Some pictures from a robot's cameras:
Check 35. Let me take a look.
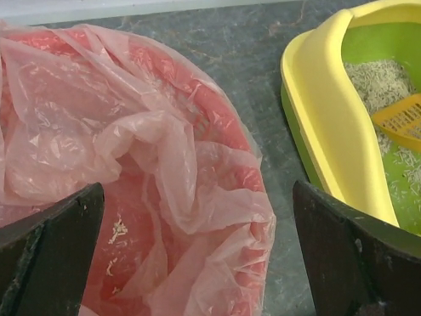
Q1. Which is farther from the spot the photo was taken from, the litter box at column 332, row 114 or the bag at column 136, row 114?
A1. litter box

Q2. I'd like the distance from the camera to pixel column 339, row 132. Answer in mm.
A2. 355

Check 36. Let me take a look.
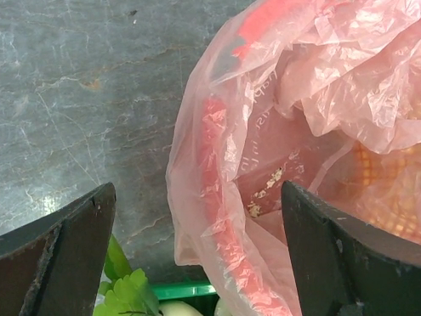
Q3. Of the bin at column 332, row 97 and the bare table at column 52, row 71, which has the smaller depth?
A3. bin

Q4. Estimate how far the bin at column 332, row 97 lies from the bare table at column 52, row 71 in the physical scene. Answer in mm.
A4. 291

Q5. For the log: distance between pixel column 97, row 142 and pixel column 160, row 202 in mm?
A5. 98

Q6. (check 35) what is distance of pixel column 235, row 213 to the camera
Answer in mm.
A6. 194

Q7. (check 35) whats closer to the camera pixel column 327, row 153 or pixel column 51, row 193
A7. pixel column 51, row 193

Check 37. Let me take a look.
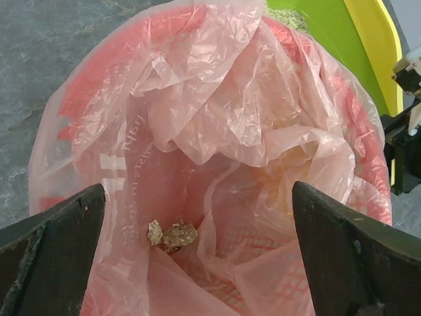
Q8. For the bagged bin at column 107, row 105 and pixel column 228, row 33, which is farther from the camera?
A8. pixel column 228, row 33

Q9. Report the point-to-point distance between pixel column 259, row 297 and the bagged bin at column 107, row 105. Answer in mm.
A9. 192

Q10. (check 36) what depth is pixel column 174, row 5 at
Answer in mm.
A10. 408

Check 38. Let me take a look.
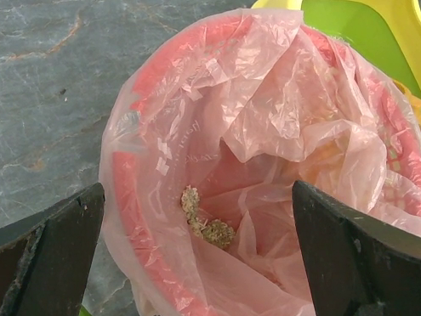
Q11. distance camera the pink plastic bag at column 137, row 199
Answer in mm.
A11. 199

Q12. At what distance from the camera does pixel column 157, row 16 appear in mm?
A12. 503

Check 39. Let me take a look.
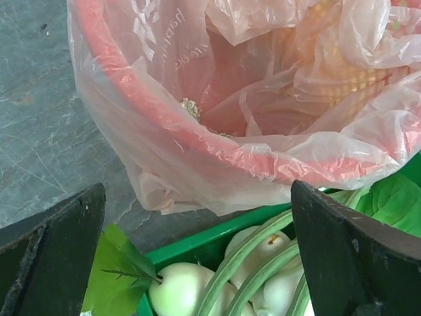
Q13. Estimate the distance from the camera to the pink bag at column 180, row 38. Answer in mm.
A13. 323

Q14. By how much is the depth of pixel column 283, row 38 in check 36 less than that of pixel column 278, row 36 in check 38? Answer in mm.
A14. 67

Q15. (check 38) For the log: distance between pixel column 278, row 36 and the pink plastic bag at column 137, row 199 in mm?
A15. 171

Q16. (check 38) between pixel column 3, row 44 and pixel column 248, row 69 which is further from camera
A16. pixel column 3, row 44

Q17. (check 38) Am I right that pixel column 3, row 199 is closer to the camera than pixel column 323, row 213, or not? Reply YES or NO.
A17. NO

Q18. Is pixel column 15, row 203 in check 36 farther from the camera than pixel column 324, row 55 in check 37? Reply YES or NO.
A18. YES

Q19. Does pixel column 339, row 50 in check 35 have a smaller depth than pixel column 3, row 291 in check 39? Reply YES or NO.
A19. NO

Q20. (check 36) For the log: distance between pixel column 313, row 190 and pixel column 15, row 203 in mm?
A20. 322

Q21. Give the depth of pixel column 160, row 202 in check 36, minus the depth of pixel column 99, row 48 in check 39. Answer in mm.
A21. 221

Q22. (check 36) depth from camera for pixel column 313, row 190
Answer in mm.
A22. 382

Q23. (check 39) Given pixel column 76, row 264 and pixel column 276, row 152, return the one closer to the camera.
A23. pixel column 76, row 264

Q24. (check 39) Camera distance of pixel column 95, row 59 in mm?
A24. 165

